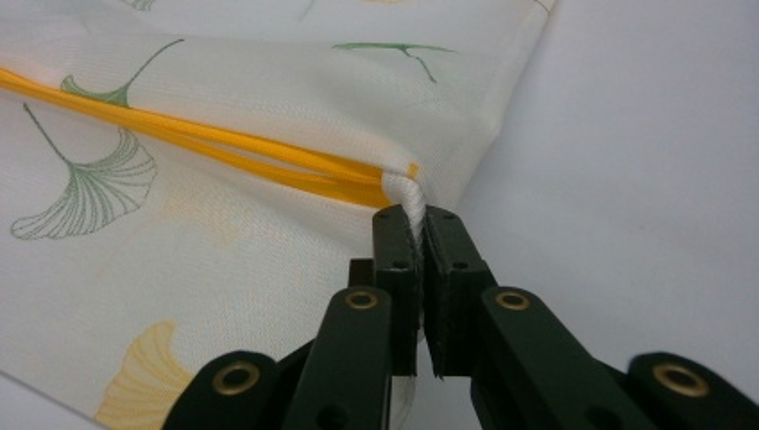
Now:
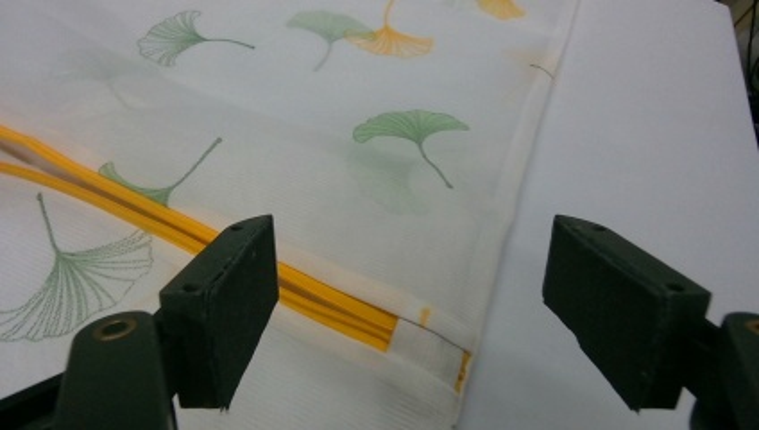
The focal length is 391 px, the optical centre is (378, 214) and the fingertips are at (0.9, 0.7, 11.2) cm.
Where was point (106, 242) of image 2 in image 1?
[110, 151]
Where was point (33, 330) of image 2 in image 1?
[55, 230]
